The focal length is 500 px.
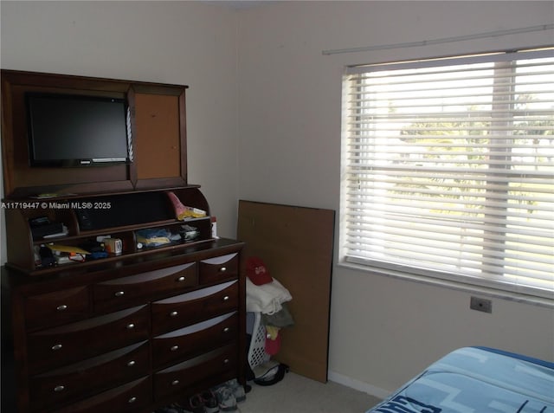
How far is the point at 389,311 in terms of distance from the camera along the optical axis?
3047mm

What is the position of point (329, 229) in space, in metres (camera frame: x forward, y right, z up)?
(3.21, 0.34, -0.15)

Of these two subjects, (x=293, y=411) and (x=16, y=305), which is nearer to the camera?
(x=16, y=305)

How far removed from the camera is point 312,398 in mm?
3090

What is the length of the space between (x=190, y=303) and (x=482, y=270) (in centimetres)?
162

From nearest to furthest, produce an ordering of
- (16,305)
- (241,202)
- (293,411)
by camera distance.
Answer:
(16,305) → (293,411) → (241,202)

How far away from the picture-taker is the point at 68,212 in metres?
2.46

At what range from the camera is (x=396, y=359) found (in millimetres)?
3051

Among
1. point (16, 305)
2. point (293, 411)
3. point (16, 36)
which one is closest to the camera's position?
point (16, 305)

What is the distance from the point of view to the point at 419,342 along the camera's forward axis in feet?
9.64

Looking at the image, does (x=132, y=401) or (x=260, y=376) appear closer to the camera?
(x=132, y=401)

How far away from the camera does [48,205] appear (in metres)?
2.40

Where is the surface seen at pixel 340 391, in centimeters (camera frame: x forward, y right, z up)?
(318, 41, -118)

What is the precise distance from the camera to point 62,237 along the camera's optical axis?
2373 millimetres

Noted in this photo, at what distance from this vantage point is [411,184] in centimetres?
296

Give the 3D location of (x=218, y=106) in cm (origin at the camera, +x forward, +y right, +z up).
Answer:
(354, -41, 71)

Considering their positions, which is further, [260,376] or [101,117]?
[260,376]

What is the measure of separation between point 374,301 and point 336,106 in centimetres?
125

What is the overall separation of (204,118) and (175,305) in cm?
139

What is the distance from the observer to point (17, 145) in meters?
2.40

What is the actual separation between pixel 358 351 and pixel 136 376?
1.42 m

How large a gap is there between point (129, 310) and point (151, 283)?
6.7 inches

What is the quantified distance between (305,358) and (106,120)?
198 centimetres
